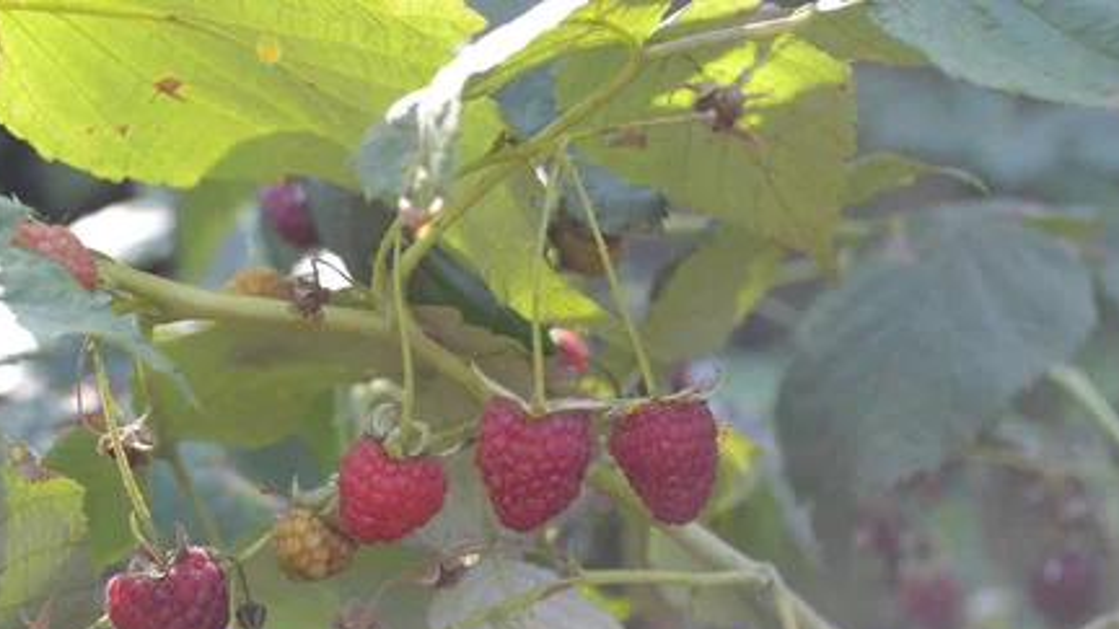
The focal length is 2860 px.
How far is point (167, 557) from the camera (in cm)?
45.2
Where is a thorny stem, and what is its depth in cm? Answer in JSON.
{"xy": [537, 286], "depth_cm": 43.9}
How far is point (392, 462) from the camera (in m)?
0.445
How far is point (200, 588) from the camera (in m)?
0.448
